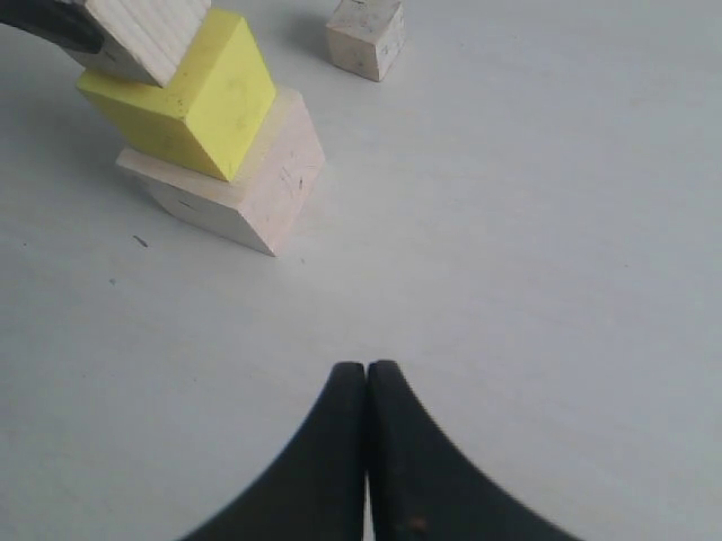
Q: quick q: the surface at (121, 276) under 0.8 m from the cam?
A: yep
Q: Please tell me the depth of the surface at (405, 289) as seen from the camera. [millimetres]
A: 349 mm
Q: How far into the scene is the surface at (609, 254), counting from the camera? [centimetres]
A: 34.0 cm
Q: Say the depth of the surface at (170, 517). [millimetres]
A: 320 mm
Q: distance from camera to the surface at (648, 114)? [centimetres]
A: 37.0 cm
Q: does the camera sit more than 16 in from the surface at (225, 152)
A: nope
